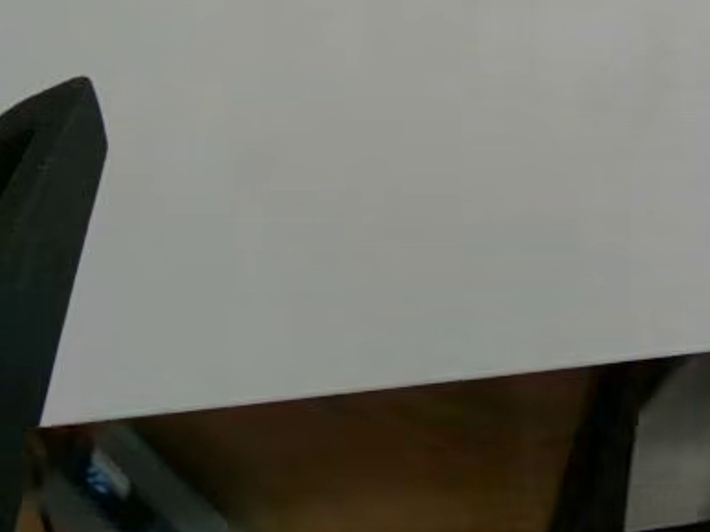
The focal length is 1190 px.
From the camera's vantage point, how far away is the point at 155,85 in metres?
0.363

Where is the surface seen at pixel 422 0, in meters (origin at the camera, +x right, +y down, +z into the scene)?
(0.021, -0.081, 0.355)

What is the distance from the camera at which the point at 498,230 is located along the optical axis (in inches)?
13.96

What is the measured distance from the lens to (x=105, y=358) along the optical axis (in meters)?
0.365

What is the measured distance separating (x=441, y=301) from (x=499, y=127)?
0.055 metres

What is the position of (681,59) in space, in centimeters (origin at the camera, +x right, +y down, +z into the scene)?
(9.9, -6.3, 34.9)

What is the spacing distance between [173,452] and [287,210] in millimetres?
829

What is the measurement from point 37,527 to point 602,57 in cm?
92.9

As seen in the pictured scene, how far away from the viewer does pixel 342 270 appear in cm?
35.9

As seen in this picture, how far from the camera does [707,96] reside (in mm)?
348

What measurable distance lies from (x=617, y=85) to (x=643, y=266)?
0.182 ft

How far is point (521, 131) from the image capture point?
353 mm

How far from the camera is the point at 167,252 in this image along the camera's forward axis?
0.363 meters

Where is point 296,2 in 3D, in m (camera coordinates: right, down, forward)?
(-0.017, -0.080, 0.359)

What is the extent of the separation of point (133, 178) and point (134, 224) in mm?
14

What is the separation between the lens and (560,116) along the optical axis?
352mm

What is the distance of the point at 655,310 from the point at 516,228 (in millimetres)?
49

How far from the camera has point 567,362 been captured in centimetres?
35.3
